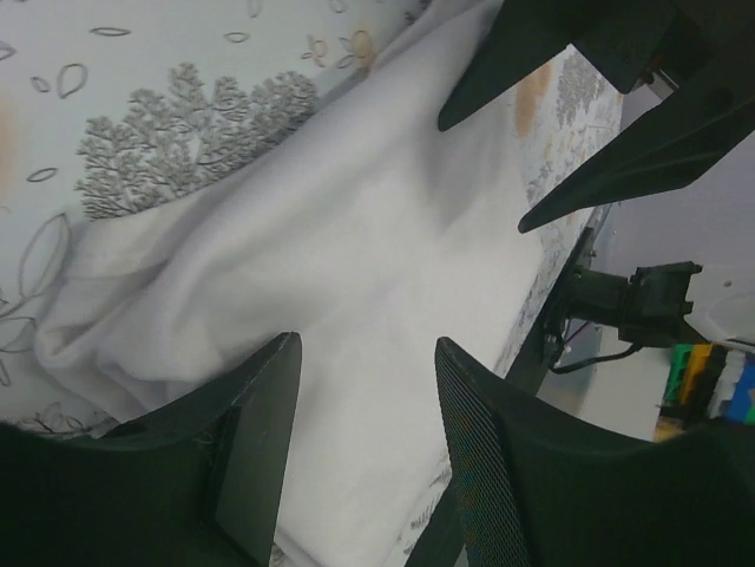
- Question for the scene: gripper goes 2 cm ahead in its facing direction — is the white cloth at 368,239 still beyond it? (yes/no)
- yes
